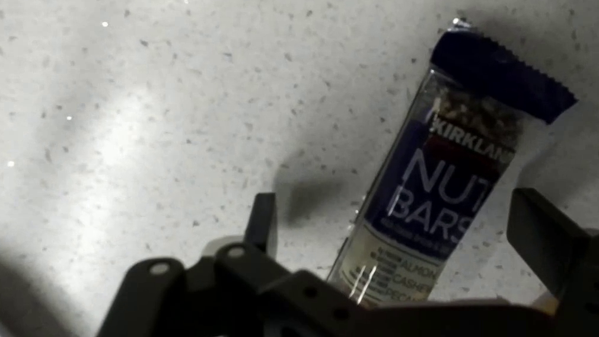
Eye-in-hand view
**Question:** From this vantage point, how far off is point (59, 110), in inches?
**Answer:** 6.3in

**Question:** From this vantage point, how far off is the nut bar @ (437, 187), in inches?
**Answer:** 5.6in

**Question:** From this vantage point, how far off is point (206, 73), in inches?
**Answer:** 6.0in

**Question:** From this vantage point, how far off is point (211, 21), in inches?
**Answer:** 5.8in

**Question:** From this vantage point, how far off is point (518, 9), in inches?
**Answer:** 5.6in

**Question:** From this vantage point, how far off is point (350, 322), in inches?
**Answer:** 3.2in

